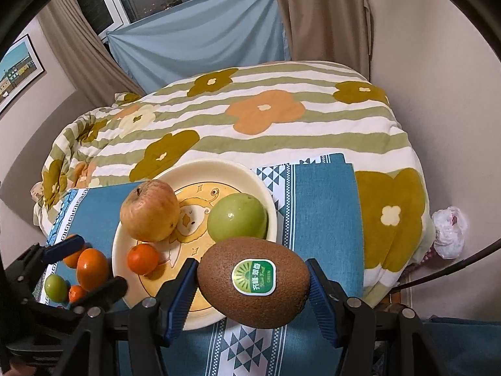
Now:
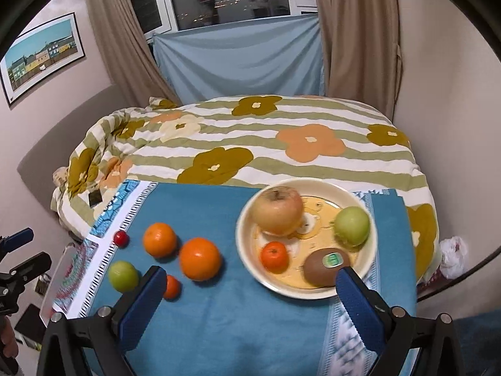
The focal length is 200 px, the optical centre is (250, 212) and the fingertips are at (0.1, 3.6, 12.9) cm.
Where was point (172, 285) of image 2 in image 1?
[79, 294]
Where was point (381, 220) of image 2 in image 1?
[312, 200]
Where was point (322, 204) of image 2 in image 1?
[219, 191]
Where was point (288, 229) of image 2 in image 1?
[155, 233]
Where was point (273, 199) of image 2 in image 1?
[134, 199]
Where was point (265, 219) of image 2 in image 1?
[127, 224]
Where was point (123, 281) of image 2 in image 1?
[53, 292]
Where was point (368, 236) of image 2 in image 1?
[266, 229]
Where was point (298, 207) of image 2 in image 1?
[155, 206]
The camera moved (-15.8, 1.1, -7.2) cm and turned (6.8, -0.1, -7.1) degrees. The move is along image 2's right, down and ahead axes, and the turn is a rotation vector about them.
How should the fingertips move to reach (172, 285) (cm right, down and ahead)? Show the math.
Same point in image 1: (79, 294)
Lens distortion: too large to triangulate
Estimated depth: about 25.2 cm
Right of the camera: about -10.9 cm
Down from the camera: about 10.2 cm
From the fingertips = (right, down, depth) - fingertips = (-10.9, 10.2, 25.2) - (0.1, 3.6, 12.9) = (-11.0, 6.6, 12.3) cm
Between the fingers? no
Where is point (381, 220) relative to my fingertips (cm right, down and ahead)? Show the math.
Same point in image 1: (312, 200)
Lens distortion: too large to triangulate
Estimated depth: about 28.2 cm
Right of the camera: about 21.9 cm
Down from the camera: about 1.4 cm
From the fingertips = (right, down, depth) - fingertips = (21.9, 1.4, 28.2) - (0.1, 3.6, 12.9) = (21.8, -2.2, 15.3) cm
Between the fingers? no
